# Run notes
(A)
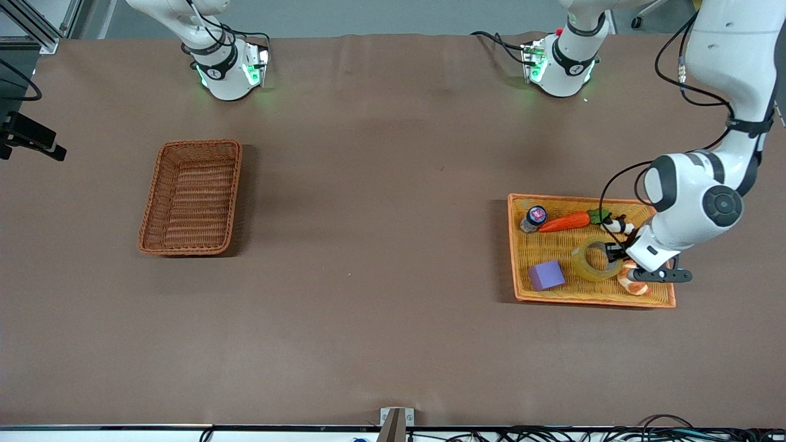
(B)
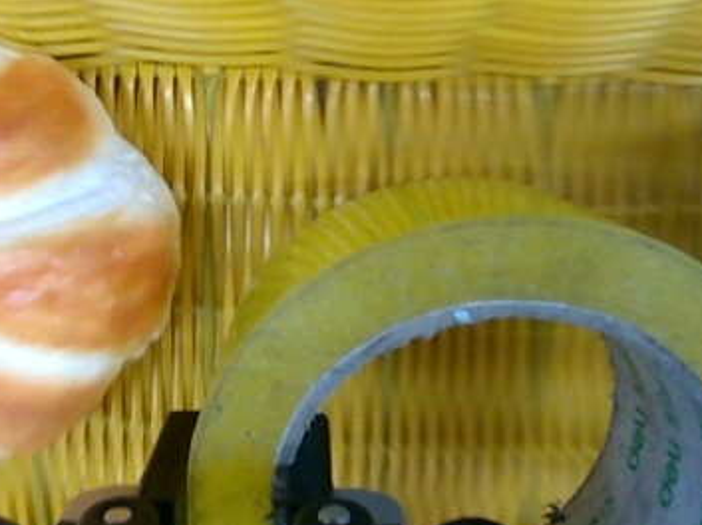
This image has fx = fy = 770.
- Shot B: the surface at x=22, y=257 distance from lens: 0.158 m
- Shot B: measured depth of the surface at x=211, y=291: 0.211 m
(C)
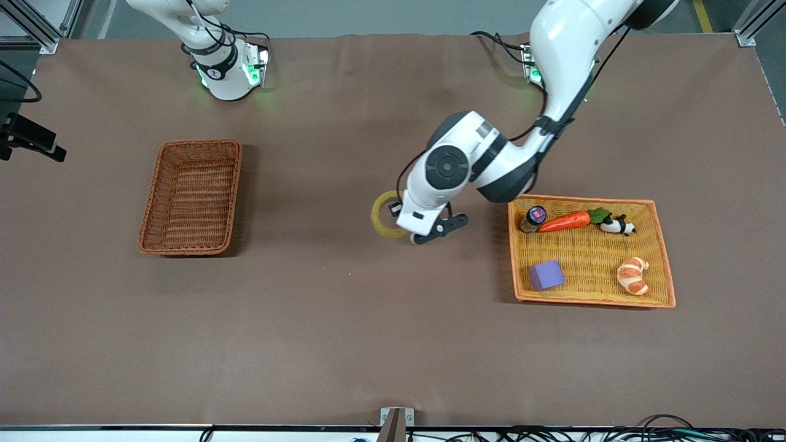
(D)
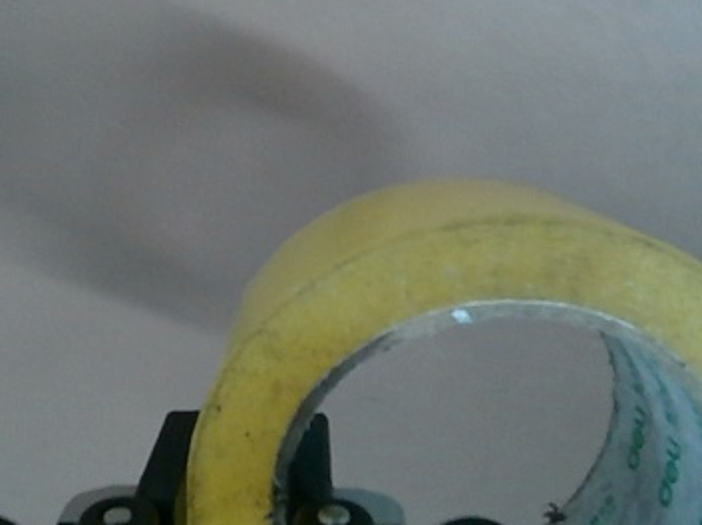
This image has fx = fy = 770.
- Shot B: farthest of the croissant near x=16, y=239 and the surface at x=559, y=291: the croissant near x=16, y=239
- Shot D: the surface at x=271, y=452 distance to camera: 0.133 m
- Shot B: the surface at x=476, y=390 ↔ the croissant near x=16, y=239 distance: 0.130 m
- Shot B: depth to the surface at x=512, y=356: 0.221 m
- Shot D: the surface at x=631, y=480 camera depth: 0.185 m
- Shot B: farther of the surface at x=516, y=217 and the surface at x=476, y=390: the surface at x=476, y=390
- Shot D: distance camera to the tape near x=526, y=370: 0.332 m
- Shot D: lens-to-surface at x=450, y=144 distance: 0.280 m
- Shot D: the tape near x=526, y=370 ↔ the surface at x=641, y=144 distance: 0.105 m
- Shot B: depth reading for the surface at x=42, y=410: 0.172 m
